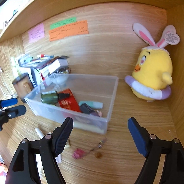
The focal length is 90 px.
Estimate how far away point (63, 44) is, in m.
0.342
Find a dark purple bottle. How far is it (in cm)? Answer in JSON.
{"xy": [88, 110], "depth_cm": 22.1}
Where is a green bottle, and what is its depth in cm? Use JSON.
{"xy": [49, 98], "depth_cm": 22.9}
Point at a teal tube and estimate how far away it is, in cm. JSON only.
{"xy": [93, 104], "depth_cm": 25.7}
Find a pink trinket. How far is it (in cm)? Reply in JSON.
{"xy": [78, 153], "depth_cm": 16.3}
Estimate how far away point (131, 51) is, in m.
0.308
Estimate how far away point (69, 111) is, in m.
0.168
